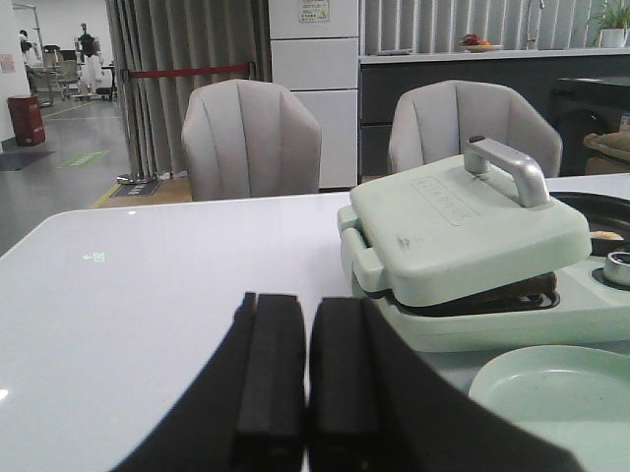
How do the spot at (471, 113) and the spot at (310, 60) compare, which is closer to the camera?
the spot at (471, 113)
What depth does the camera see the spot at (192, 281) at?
approx. 59 centimetres
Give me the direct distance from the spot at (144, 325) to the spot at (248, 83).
approx. 141 centimetres
